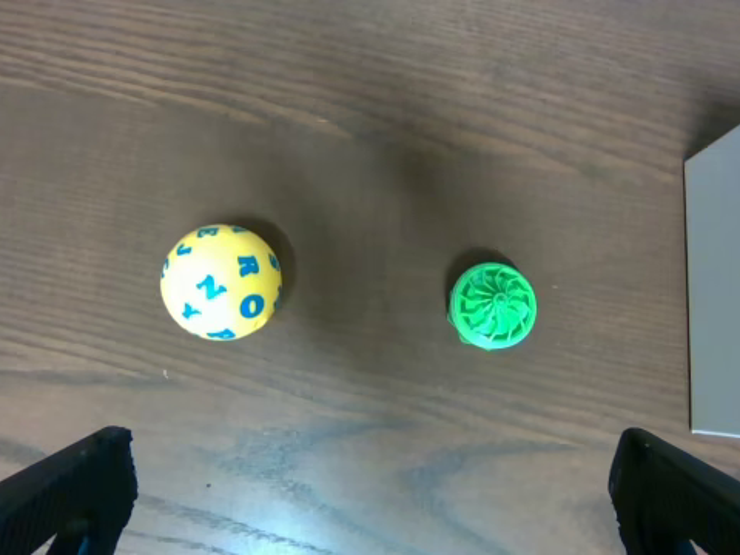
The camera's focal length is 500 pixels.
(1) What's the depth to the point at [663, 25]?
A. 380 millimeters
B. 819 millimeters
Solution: A
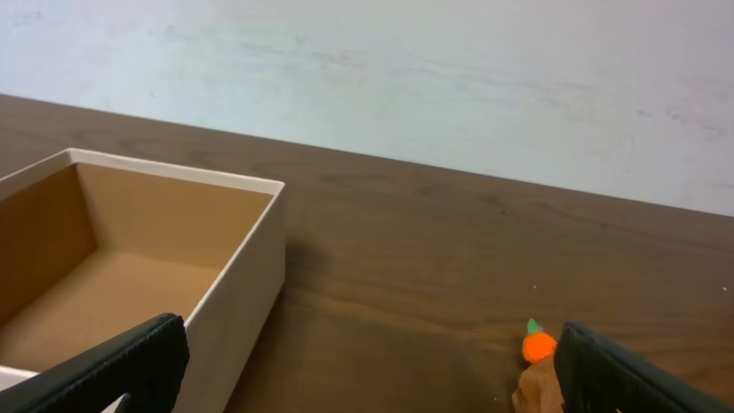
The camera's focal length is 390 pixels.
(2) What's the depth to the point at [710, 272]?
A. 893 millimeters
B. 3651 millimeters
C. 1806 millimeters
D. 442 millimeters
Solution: D
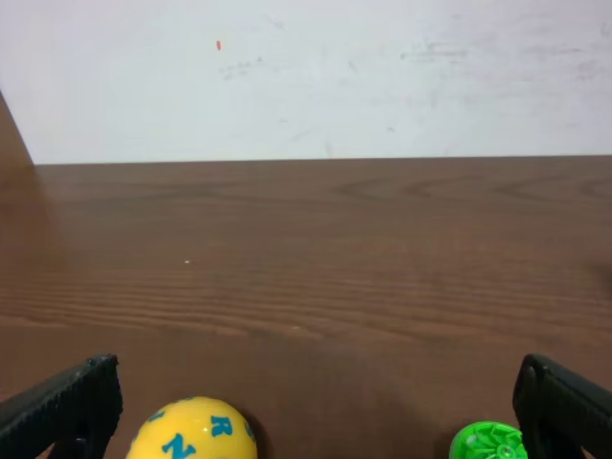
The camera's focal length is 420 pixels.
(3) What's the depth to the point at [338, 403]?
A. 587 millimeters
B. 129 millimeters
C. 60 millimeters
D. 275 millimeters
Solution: D
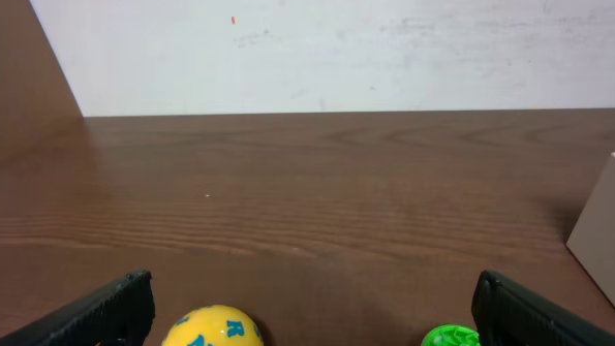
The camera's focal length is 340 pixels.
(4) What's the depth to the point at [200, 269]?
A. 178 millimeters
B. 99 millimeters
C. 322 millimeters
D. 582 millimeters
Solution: C
